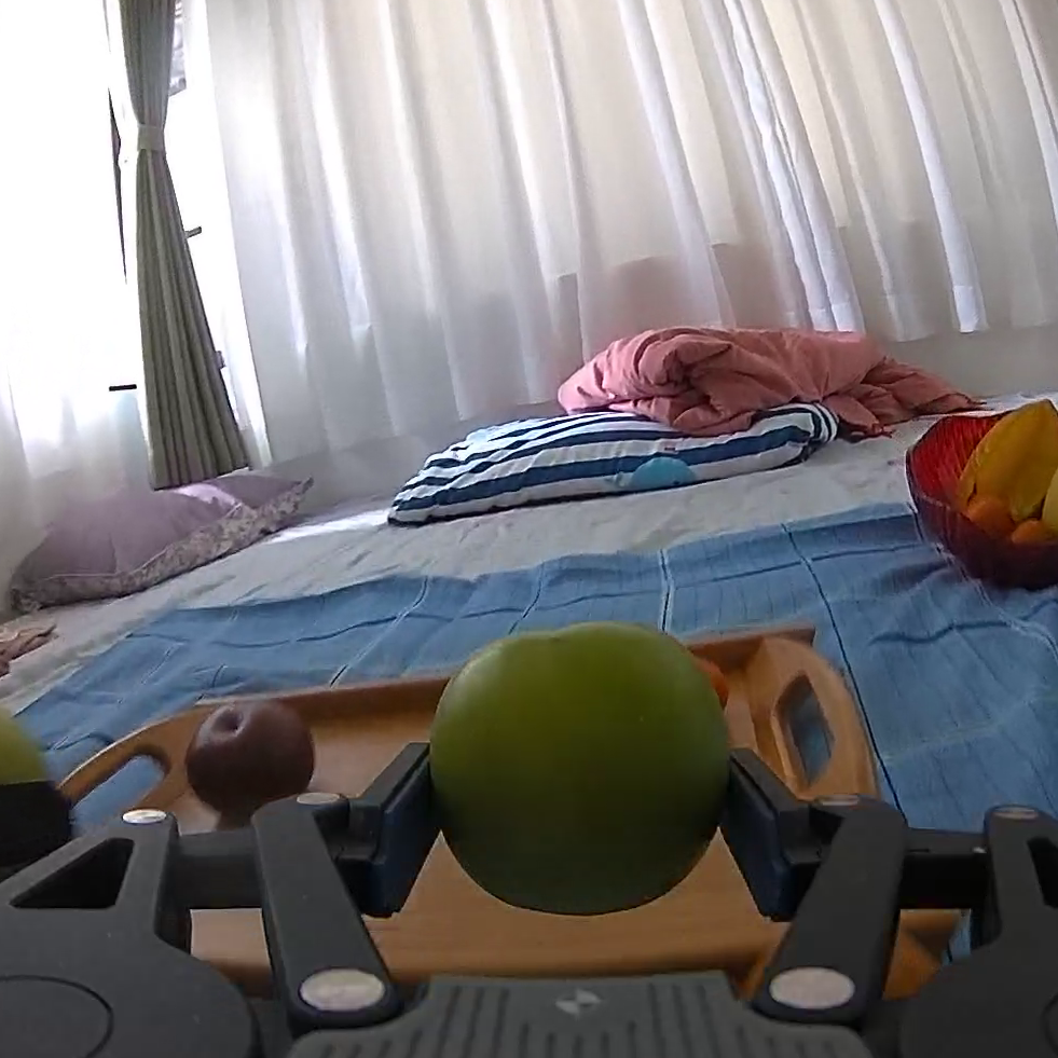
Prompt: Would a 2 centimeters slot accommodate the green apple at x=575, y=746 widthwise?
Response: Nope

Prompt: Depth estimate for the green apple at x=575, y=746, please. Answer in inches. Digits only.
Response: 4.5

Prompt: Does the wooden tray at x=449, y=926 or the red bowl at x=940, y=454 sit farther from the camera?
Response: red bowl

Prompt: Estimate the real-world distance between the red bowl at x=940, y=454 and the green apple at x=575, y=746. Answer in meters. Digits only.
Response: 0.564

